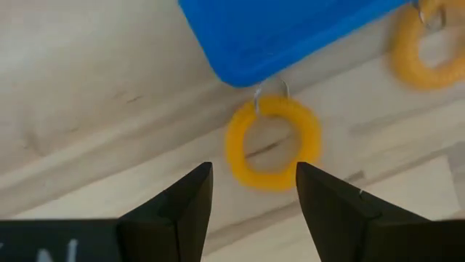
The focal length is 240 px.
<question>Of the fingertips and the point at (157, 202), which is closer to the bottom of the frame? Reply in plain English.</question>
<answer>The point at (157, 202) is nearer the bottom of the frame than the fingertips.</answer>
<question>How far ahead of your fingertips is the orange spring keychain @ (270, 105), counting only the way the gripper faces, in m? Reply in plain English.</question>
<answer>The along-axis distance from the fingertips to the orange spring keychain @ (270, 105) works out to 0.029 meters.</answer>
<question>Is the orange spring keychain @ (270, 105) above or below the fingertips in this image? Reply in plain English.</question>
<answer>In the image, the orange spring keychain @ (270, 105) is above the fingertips.</answer>
